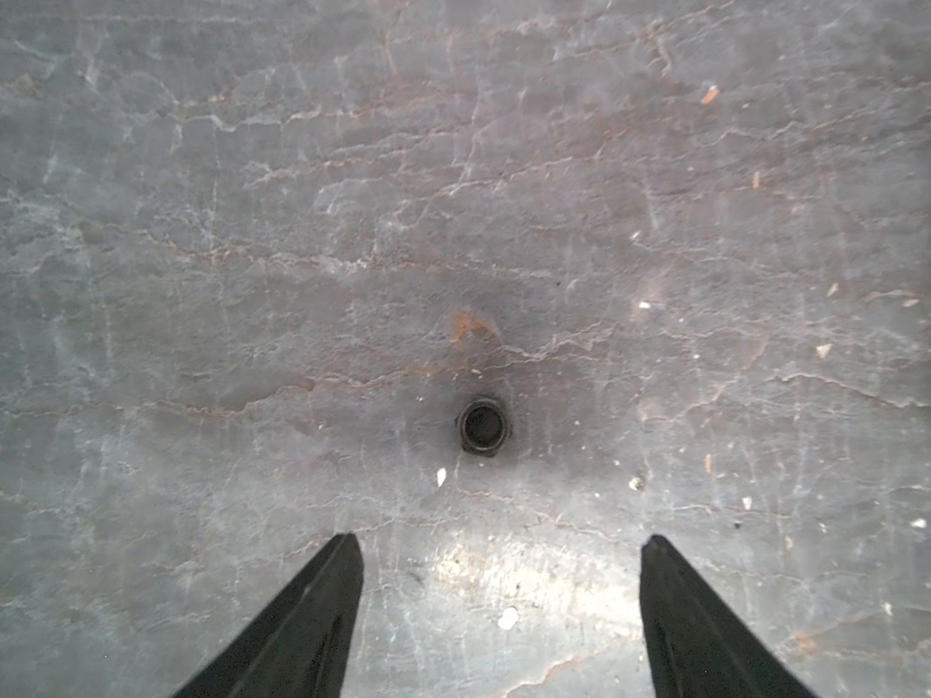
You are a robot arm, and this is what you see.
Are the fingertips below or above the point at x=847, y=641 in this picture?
Above.
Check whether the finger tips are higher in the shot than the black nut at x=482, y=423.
No.
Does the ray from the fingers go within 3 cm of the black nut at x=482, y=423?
Yes.
